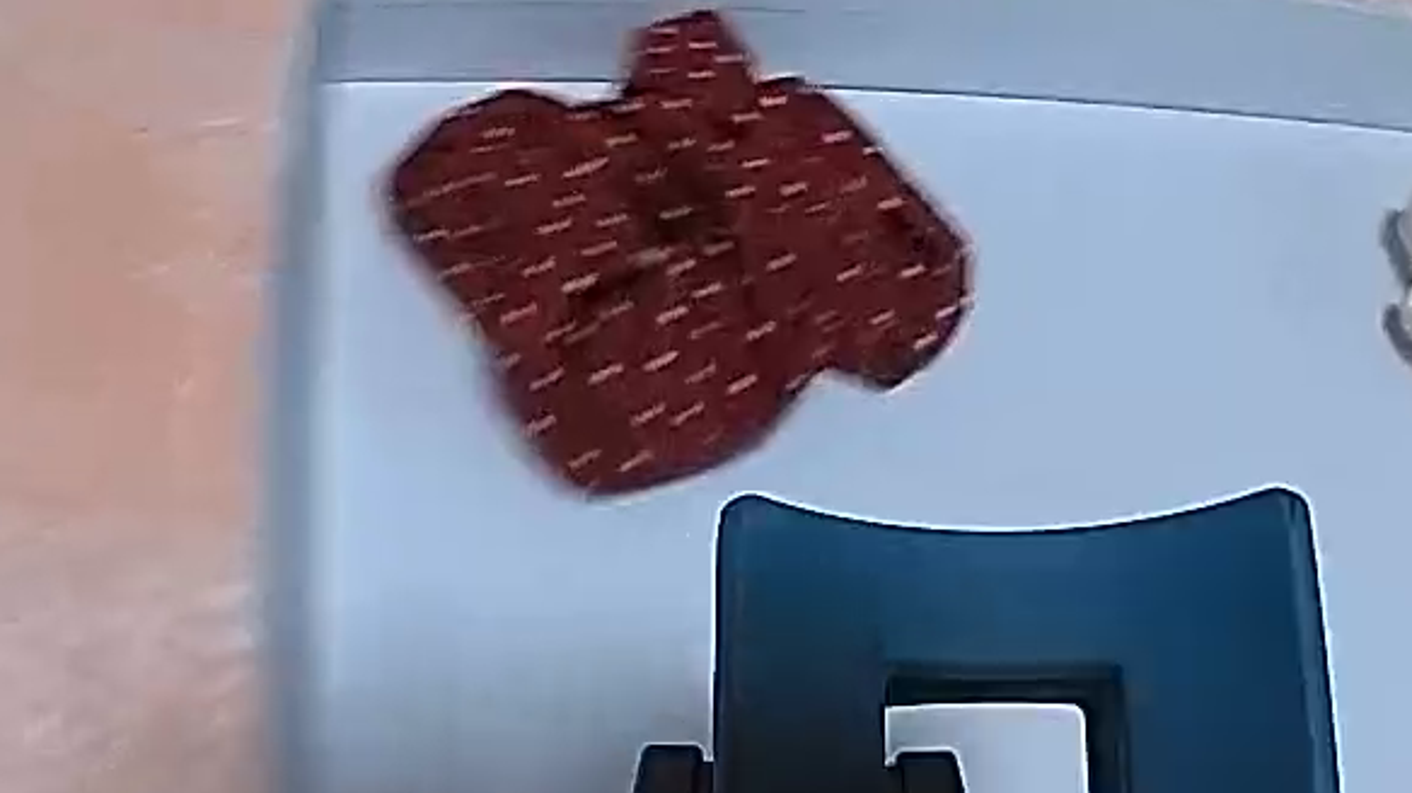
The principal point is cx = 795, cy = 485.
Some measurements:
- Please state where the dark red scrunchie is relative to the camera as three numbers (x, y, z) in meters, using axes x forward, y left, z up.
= [0.236, 0.017, 0.032]
